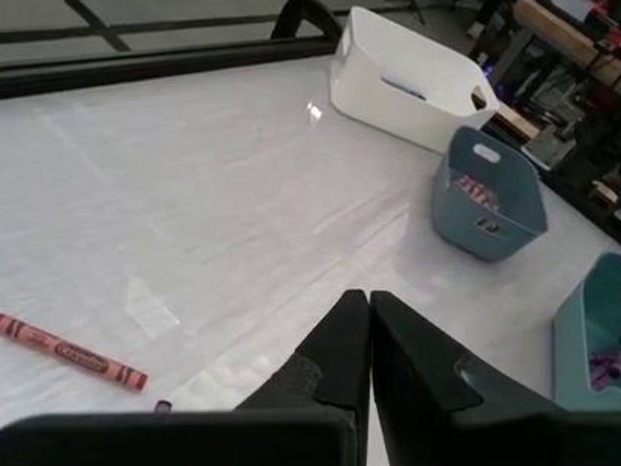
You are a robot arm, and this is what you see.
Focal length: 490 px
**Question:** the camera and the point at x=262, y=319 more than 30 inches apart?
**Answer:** No.

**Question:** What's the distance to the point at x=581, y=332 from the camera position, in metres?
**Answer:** 0.400 metres.

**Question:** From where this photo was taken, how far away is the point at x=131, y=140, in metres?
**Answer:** 0.411 metres.

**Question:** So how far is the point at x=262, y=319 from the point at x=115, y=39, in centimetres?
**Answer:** 179.3 centimetres.

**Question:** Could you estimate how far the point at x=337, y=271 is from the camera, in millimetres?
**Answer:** 404 millimetres.

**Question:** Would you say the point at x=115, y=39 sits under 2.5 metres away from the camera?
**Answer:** Yes.

